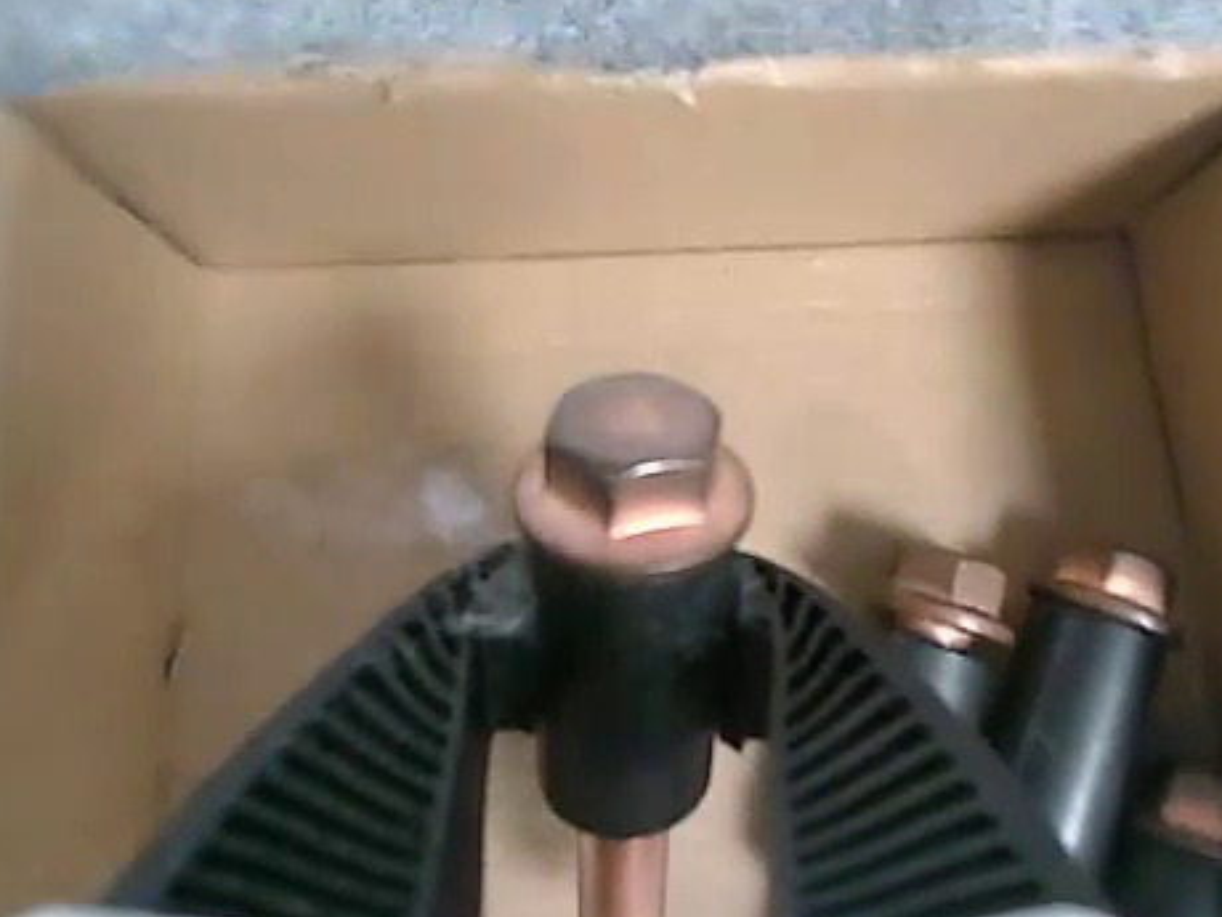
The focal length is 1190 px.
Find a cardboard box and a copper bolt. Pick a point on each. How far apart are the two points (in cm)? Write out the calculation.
Cardboard box: at (1021, 309), depth ~ 18.6 cm
Copper bolt: at (944, 596), depth ~ 15.8 cm
Offset across the image ~ 4.3 cm
Depth offset = 18.6 - 15.8 = 2.8 cm
Total distance = sqrt(offset across the image**2 + depth offset**2) = sqrt(4.3**2 + 2.8**2) = 5.1 cm
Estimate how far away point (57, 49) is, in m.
0.19
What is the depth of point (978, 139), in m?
0.16
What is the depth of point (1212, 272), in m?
0.17
